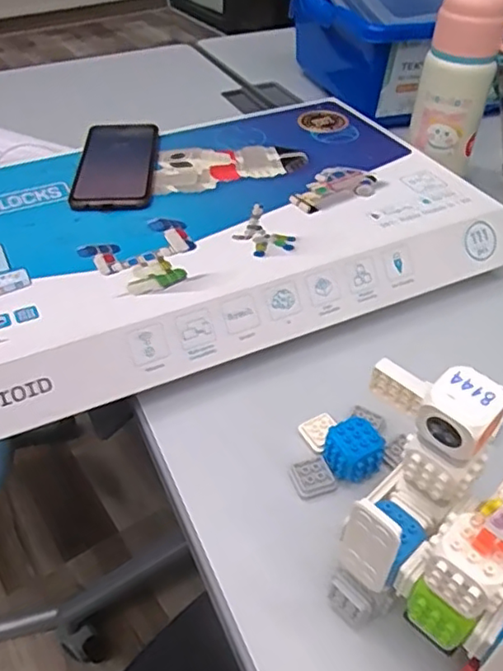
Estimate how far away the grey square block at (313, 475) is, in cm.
42.0
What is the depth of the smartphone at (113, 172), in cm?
61.1
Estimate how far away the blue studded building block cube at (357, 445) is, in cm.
41.6
